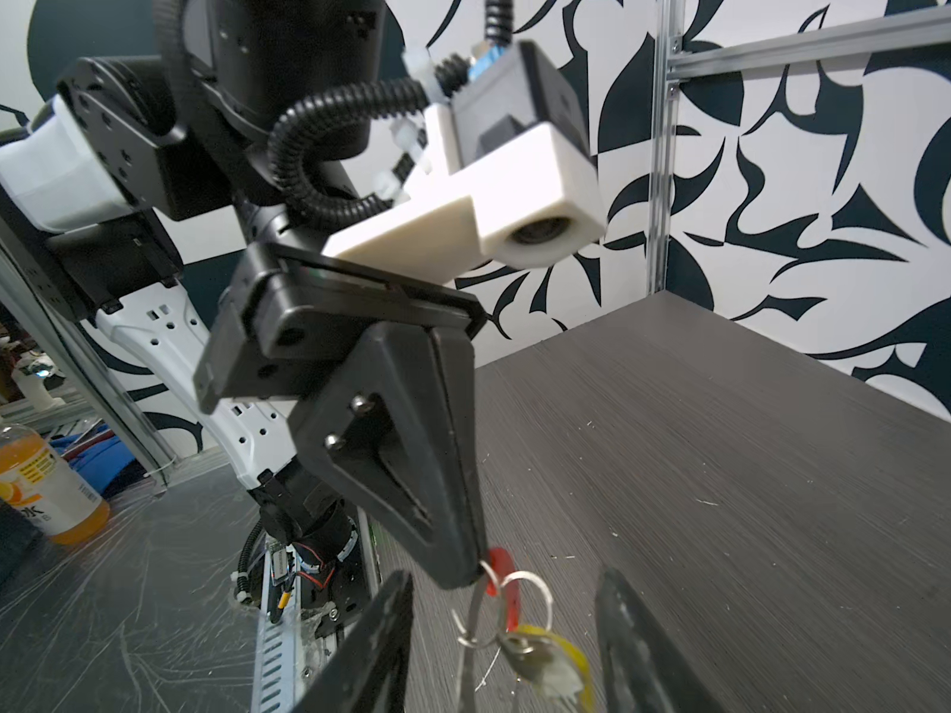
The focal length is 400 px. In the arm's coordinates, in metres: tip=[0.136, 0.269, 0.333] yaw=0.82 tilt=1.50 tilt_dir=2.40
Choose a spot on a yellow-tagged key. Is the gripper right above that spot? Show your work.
Yellow-tagged key: pixel (549, 654)
Spot straight below the gripper: (524, 669)
Gap right in the image ≈ 0.008 m
Gap up in the image ≈ 0.000 m
Image right, in the arm's axes = (cos(yaw), sin(yaw)) = (cos(0.82), sin(0.82)) = (0.682, 0.731)
Image up, in the arm's axes = (-sin(yaw), cos(yaw)) = (-0.731, 0.682)
Move = gap right × image right + gap up × image up = 0.008 × (0.682, 0.731) + 0.000 × (-0.731, 0.682) = (0.005, 0.006) m
Target = tip + move = (0.136, 0.269) + (0.005, 0.006) = (0.141, 0.275) m
Length of the move = √(0.005² + 0.006²) = 0.008 m
Lined up (within 0.02 m)? 0.008 < 0.02, so yes
